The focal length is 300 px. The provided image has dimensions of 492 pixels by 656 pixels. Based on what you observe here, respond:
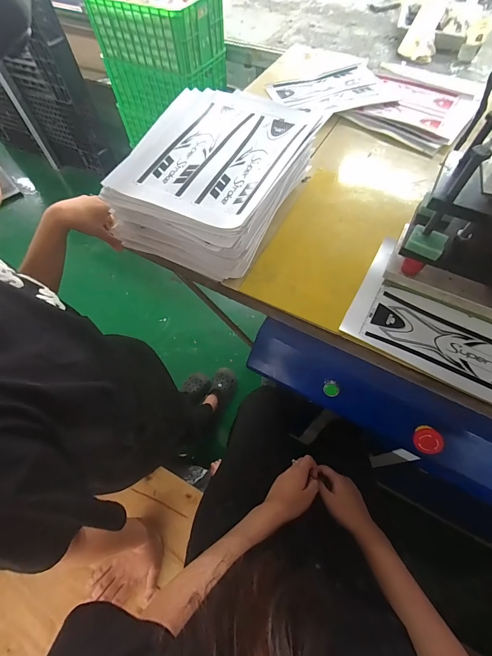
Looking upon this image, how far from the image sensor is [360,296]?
1.685ft

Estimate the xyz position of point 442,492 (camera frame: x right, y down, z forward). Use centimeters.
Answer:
(69.4, 57.8, 105.6)

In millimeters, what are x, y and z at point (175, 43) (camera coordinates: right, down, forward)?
(-328, -1325, 1397)

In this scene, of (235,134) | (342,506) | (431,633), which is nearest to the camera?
(431,633)

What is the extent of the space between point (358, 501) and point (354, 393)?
19.3 cm

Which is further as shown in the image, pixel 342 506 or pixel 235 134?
pixel 235 134

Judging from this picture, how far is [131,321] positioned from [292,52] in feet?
4.62

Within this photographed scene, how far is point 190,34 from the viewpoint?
1.40 metres

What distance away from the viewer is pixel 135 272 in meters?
1.74

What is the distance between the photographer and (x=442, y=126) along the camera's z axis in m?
0.74

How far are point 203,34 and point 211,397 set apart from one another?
5.782ft

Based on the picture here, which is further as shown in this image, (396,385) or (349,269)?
(349,269)

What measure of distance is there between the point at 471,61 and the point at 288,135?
174.2 centimetres

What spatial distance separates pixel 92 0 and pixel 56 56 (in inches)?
17.00

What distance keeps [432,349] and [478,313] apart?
9.3 centimetres

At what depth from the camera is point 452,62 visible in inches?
61.28

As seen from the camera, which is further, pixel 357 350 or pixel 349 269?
pixel 349 269

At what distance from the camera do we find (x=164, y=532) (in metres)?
0.59

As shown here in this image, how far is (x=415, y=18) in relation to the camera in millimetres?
1558

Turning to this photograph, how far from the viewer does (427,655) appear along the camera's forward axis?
1.171 ft

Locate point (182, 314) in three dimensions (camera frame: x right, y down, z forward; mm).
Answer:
(-350, -75, 1662)

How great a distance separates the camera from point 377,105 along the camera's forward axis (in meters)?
0.79

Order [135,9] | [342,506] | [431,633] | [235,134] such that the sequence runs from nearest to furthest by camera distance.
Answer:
1. [431,633]
2. [342,506]
3. [235,134]
4. [135,9]
